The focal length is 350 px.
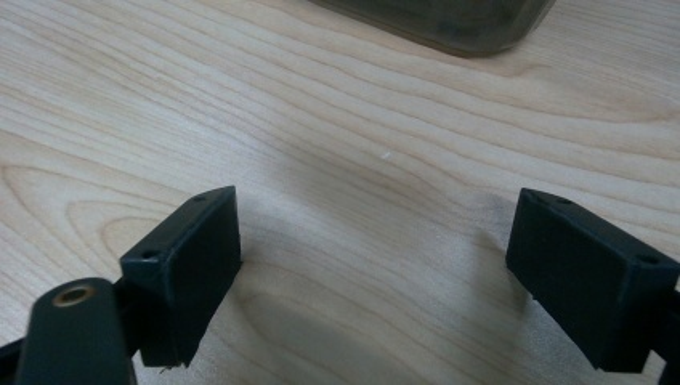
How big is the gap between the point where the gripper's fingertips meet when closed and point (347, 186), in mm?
10

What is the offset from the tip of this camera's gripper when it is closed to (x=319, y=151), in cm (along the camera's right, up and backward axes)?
(-1.5, 2.0, -0.7)

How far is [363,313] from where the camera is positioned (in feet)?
0.310

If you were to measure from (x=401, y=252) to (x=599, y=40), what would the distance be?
0.128 metres

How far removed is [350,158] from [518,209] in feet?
0.178

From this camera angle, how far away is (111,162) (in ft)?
0.388

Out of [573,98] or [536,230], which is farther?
[573,98]

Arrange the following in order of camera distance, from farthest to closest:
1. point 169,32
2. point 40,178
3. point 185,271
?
point 169,32 → point 40,178 → point 185,271

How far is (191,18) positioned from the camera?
0.153 m

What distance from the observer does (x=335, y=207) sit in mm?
110

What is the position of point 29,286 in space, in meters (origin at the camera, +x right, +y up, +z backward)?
(-0.088, -0.027, -0.099)

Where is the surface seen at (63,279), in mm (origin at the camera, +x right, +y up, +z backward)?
(-79, -25, -99)

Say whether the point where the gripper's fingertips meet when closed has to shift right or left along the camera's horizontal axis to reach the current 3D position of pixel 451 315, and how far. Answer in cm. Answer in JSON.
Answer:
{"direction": "right", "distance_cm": 2.1}

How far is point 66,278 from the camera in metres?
0.099

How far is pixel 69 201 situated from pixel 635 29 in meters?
0.227

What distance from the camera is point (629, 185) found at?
4.42 inches

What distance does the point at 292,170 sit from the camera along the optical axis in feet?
0.381

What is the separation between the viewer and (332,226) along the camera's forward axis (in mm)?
107

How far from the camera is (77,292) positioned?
60 millimetres

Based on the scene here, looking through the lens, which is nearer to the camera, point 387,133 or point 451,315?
point 451,315

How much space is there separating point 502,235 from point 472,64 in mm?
72

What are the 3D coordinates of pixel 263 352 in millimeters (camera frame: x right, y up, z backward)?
(-20, -42, -90)

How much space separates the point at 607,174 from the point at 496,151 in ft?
0.118

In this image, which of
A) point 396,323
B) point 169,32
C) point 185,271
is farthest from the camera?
point 169,32

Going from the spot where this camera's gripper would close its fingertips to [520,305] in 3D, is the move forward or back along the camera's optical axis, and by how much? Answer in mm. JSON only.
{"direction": "back", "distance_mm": 17}

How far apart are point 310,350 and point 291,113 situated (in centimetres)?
8.0

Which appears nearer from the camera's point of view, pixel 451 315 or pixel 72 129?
pixel 451 315
